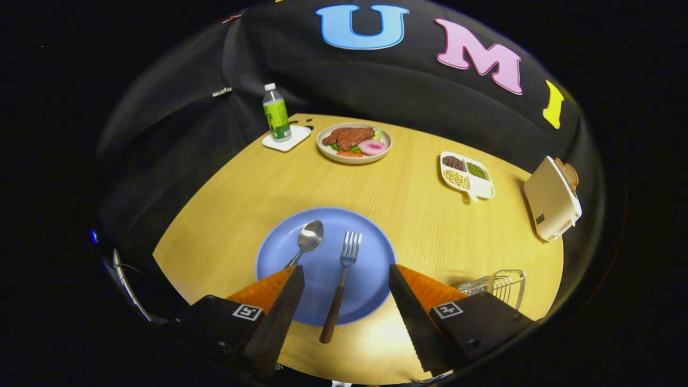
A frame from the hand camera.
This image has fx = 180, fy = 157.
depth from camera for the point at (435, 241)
10.5in
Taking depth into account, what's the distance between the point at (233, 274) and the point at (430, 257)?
12.7in
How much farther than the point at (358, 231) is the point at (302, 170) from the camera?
4.8in
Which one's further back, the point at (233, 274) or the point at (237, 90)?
the point at (237, 90)
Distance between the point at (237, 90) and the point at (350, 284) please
36.9in
